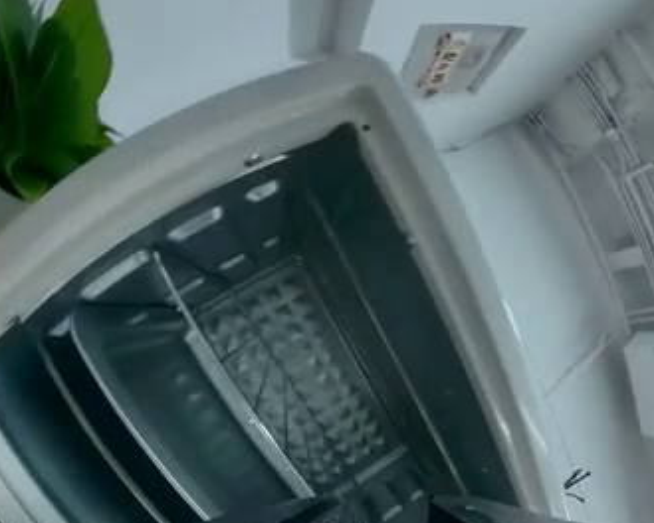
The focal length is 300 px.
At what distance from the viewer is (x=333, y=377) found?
350 millimetres

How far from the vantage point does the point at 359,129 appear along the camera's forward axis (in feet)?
0.433

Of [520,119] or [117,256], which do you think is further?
[520,119]

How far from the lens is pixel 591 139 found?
60.46 inches

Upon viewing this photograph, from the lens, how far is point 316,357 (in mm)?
351

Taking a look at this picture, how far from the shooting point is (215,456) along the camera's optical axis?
29.4 cm

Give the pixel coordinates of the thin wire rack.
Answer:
(264,353)

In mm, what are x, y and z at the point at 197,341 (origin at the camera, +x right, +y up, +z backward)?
(-146, -83, -322)

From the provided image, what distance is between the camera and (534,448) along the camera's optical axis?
0.368 feet

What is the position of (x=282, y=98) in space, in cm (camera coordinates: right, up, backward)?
(-1.9, 6.4, -11.9)

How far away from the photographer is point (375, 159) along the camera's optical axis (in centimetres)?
13.2

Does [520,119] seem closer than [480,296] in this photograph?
No

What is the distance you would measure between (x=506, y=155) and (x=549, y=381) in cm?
163.0

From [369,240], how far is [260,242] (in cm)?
10.8

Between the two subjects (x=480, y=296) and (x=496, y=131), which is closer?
(x=480, y=296)

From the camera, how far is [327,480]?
324 millimetres

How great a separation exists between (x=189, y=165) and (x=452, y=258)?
111mm

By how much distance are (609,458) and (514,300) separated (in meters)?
1.657
